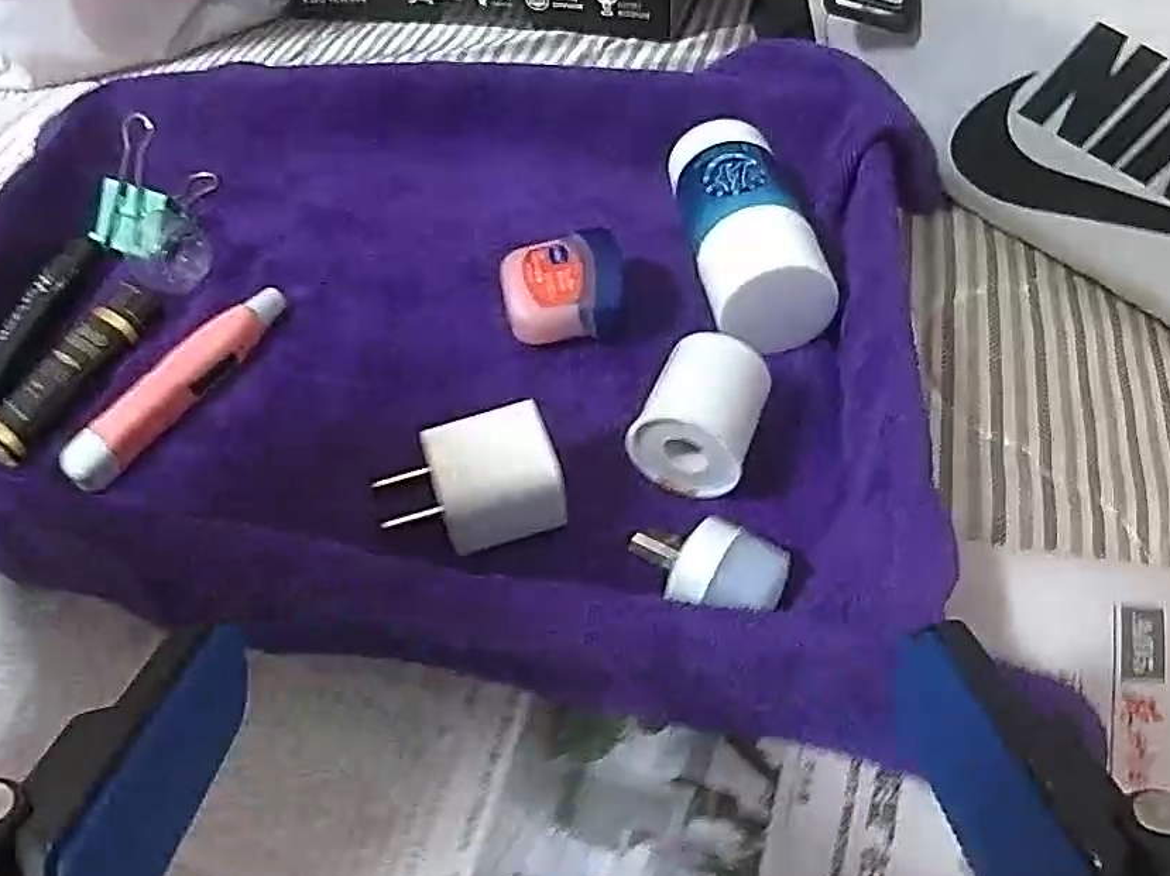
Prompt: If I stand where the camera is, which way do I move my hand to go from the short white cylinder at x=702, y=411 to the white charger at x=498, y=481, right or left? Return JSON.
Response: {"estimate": "left"}

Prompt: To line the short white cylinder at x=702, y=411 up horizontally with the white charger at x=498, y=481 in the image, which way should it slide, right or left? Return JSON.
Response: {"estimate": "left"}

